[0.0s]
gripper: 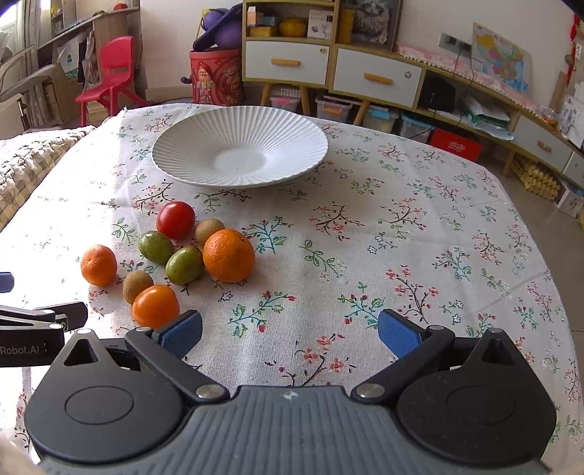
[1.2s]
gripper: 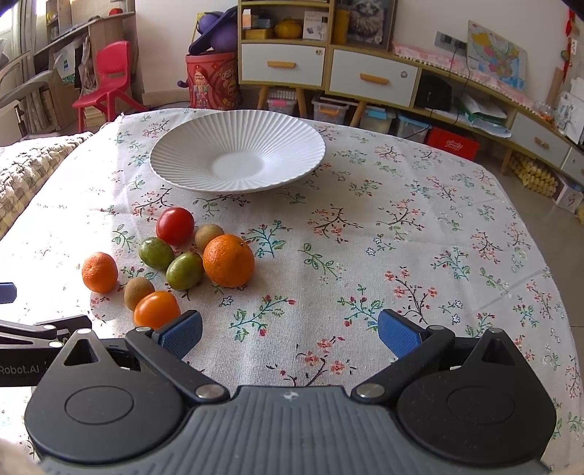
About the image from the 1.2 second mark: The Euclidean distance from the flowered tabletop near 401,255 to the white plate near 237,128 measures 28 cm.
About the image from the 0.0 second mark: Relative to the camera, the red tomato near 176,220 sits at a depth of 23 cm.
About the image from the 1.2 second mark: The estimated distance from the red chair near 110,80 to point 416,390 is 169 cm.
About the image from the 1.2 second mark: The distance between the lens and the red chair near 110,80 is 102 cm.
